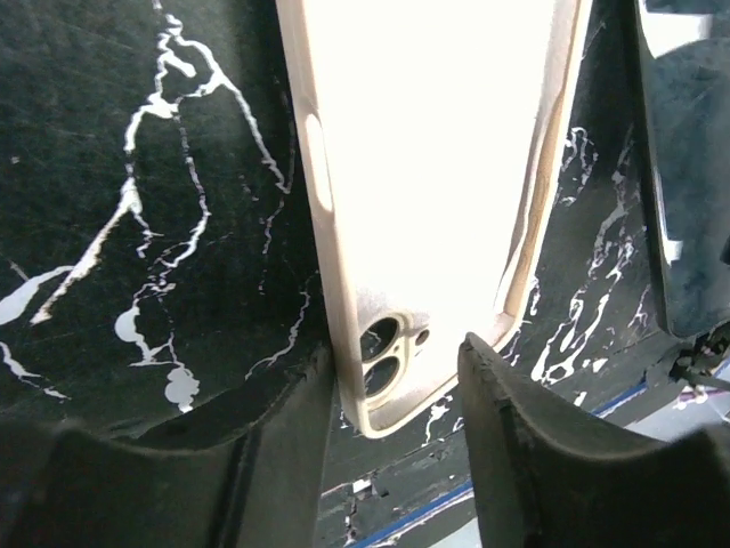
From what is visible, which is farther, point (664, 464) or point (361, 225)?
point (361, 225)

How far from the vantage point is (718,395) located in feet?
1.605

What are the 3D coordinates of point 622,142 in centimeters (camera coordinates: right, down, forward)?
(9.1, -4.7, 16.7)

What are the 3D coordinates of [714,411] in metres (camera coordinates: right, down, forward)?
(0.400, 0.157, 0.528)

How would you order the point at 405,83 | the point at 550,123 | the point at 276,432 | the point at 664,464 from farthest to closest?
the point at 550,123, the point at 405,83, the point at 276,432, the point at 664,464

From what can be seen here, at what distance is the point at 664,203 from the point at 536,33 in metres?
0.078

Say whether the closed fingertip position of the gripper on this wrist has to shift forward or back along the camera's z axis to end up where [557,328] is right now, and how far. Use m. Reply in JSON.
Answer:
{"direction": "forward", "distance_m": 0.077}

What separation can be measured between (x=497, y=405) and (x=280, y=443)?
0.040 m

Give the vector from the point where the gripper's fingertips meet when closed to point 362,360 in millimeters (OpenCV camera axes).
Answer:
(-10, 7, 2)

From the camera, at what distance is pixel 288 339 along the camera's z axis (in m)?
0.144

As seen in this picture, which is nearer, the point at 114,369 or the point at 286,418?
the point at 286,418

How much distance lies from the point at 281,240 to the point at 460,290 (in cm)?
6.4

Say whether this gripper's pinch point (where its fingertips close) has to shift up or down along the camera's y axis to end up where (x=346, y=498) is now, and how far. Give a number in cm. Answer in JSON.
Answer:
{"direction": "down", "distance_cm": 8.0}

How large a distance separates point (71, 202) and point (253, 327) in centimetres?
5.4

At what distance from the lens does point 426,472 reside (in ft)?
0.805

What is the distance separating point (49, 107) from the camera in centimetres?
8.5

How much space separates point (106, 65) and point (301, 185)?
0.045 metres

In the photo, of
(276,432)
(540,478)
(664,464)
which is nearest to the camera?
(664,464)

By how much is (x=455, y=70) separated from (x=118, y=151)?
73 mm

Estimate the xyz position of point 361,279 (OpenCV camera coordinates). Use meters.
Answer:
(-0.001, 0.001, 0.131)

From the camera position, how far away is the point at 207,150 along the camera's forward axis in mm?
101

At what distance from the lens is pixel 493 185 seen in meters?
0.140

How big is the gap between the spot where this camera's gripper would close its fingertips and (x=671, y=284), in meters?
0.105

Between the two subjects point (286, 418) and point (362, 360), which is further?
point (362, 360)

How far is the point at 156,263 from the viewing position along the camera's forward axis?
11.0 cm

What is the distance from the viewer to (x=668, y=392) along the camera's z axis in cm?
41.1

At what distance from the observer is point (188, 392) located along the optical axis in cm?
13.6
